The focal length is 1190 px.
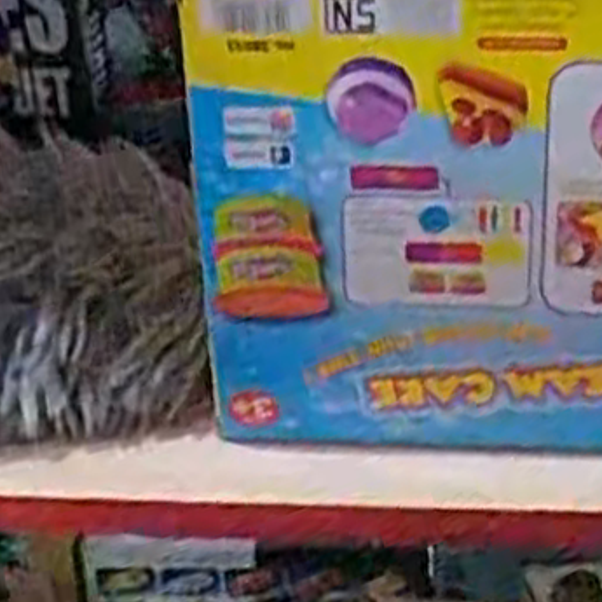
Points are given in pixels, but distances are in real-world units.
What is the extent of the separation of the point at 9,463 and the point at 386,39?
21.5cm

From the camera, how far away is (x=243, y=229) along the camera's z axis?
41.4 cm

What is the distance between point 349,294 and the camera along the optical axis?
420mm

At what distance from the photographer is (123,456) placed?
46.1 centimetres

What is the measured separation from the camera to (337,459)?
0.448 meters

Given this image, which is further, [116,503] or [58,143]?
[58,143]

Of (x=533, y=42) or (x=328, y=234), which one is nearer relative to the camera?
(x=533, y=42)

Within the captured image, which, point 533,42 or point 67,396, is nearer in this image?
point 533,42

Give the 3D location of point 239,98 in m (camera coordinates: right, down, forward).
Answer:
(-0.020, -0.067, 0.392)

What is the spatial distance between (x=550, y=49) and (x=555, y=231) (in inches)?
2.47

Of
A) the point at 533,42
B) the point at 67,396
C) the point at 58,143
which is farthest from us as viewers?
the point at 58,143

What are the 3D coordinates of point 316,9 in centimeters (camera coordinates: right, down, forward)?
(0.5, -9.3, 37.6)

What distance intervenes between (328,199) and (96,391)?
0.411 ft

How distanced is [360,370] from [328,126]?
9.4cm

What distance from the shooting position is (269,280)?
0.421 metres

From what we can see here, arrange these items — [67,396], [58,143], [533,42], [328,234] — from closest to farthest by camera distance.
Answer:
[533,42], [328,234], [67,396], [58,143]

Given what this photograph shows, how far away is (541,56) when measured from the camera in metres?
0.369

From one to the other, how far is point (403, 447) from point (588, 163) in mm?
132

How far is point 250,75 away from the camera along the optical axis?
389 millimetres

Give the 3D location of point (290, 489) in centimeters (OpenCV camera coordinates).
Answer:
(-0.3, 6.7, 43.7)

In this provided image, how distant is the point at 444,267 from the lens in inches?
16.11

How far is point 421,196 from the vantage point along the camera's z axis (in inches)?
15.64

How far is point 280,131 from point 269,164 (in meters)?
0.012
